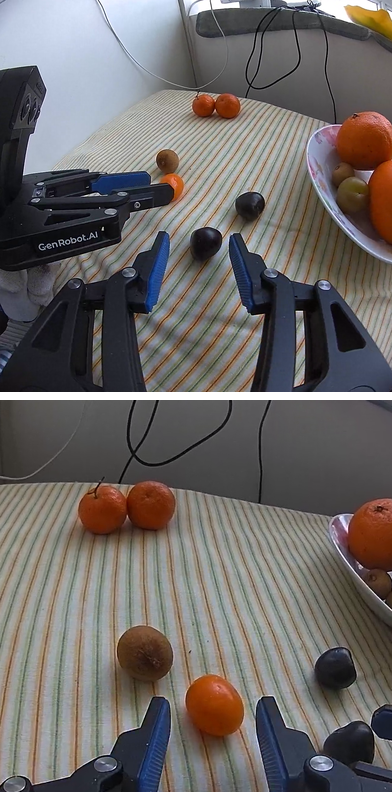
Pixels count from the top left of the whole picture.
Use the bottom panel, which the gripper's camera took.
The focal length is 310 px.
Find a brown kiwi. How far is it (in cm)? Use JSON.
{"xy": [146, 653], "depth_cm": 13.4}
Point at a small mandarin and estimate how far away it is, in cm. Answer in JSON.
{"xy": [213, 704], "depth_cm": 12.5}
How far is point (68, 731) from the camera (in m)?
0.118
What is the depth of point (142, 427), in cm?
34.2
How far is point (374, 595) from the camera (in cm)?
18.4
